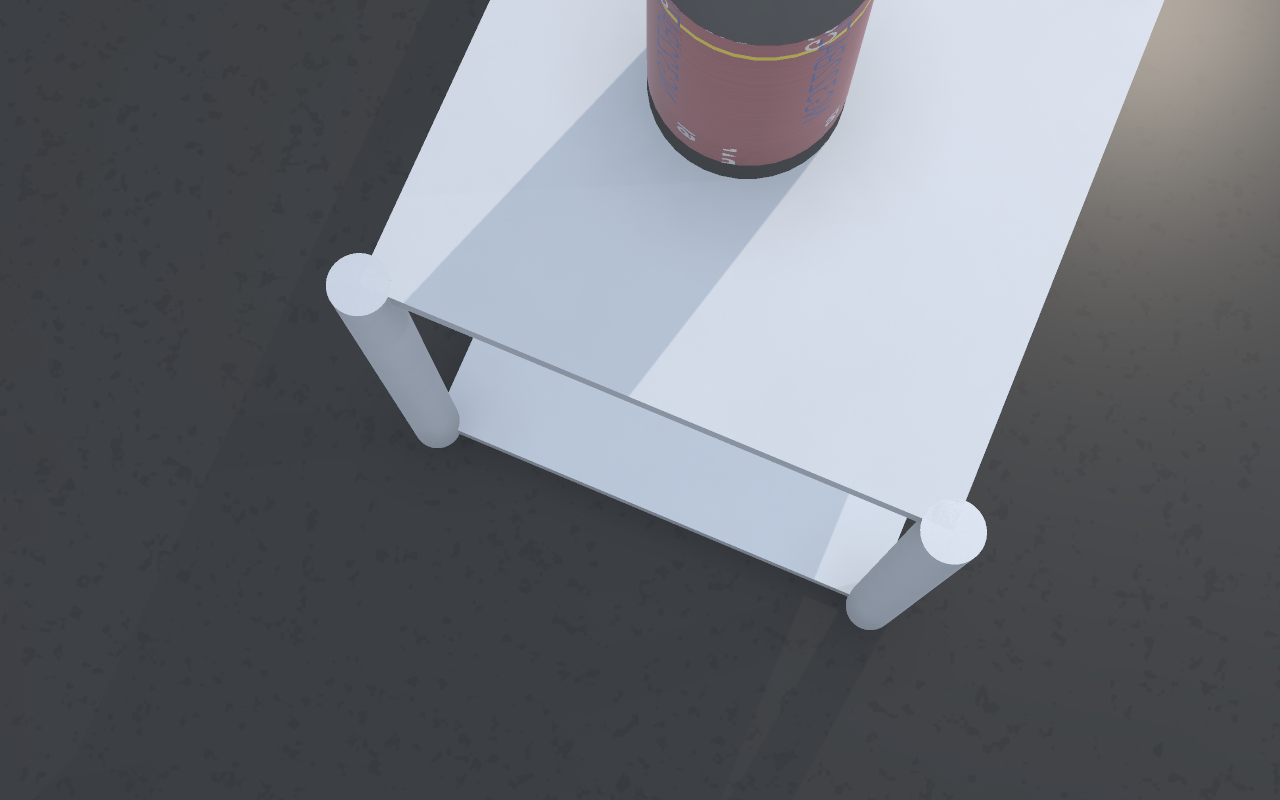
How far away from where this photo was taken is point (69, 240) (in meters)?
0.96

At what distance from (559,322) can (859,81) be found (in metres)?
0.13

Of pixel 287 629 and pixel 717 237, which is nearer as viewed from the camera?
pixel 717 237

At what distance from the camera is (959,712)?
2.992ft

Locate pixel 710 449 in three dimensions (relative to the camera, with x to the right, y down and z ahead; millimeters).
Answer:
(32, 22, 925)

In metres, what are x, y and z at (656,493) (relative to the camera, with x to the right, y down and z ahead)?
(0.007, 0.042, 0.922)

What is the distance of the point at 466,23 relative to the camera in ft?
3.20

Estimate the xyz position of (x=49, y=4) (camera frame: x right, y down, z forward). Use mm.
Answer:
(-282, -189, 979)

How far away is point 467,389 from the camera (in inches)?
36.67

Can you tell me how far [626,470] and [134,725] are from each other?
247 mm

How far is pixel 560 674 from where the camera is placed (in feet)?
3.00

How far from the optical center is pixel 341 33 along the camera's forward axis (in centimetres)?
97.5

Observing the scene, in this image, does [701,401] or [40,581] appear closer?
[701,401]

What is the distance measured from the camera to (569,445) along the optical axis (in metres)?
0.93

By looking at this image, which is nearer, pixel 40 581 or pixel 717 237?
pixel 717 237

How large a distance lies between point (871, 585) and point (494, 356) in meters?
0.22

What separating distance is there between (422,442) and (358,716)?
0.13 metres

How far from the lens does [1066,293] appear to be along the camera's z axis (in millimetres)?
949

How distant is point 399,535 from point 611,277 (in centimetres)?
28.4

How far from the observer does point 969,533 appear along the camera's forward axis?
2.185 ft

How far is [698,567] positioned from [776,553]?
3.6cm
